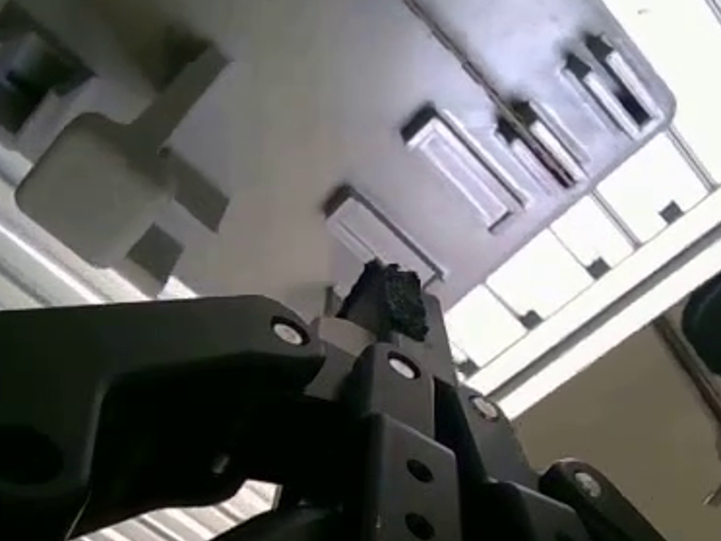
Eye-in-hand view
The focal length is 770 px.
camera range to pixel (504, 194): 32.3 cm
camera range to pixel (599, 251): 35.1 cm
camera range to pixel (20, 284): 35.9 cm
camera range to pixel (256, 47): 30.5 cm
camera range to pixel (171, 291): 36.0 cm
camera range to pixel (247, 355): 9.9 cm
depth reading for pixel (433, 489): 8.7 cm
